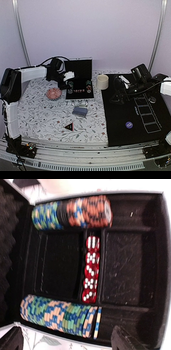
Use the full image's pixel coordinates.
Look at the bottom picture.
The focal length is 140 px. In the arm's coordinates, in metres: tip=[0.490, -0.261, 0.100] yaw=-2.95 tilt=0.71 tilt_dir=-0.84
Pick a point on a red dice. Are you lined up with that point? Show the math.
Red dice: at (92, 270)
Where the gripper would land, going straight down: (87, 318)
Error right in the picture: about 0.000 m
Error up in the picture: about 0.055 m
Picture right, in the arm's axes = (cos(yaw), sin(yaw)) = (cos(-2.95), sin(-2.95)) = (-0.982, -0.190)
Picture up, in the arm's axes = (-sin(yaw), cos(yaw)) = (0.190, -0.982)
Move = error right * picture right + error up * picture up = 0.000 * (-0.982, -0.190) + 0.055 * (0.190, -0.982) = (0.010, -0.054) m
New position = tip + move = (0.490, -0.261) + (0.010, -0.054) = (0.500, -0.315) m
Length of the move = sqrt(0.010^2 + (-0.054)^2) = 0.055 m
Lined up (within 0.02 m)? 0.055 >= 0.02, so no
